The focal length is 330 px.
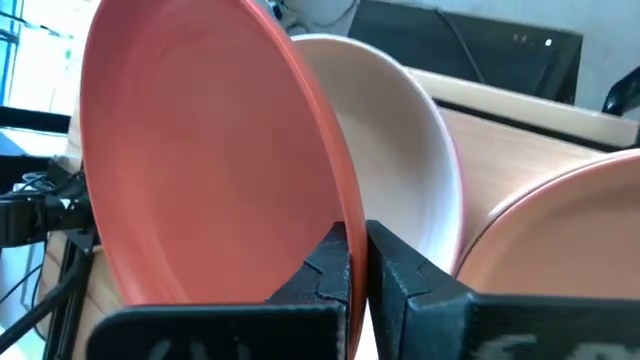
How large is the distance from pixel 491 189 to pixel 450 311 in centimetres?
16.1

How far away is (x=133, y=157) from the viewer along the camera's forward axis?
18.3 centimetres

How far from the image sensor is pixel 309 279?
0.07 metres

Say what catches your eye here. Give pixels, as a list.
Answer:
- off-white plate [410, 160]

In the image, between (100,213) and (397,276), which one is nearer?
(397,276)

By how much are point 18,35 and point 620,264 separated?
144.68 inches

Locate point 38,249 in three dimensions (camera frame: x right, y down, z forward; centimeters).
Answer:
(-67.5, 16.1, 75.3)

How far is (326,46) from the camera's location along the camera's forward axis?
18.2cm

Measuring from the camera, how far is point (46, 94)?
2502 millimetres

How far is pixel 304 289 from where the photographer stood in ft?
0.20

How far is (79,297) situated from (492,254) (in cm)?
80.8

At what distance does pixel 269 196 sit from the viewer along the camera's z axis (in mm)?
138

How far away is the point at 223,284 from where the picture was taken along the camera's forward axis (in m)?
0.16

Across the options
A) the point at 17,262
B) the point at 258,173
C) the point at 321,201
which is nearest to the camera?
the point at 321,201

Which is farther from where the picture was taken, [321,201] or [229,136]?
[229,136]

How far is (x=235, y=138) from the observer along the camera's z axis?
0.465 ft

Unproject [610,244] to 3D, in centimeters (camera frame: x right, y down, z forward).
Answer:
(13.1, 2.9, 14.8)

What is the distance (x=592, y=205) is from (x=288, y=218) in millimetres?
138
